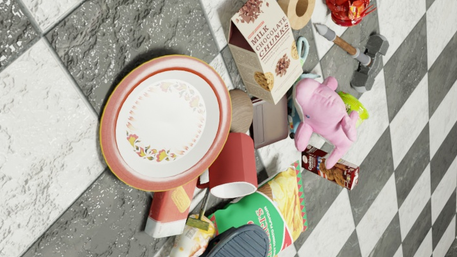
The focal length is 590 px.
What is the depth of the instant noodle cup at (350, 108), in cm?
142.2
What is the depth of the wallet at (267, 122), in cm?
121.0
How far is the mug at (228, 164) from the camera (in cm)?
108.3
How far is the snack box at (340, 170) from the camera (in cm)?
139.6
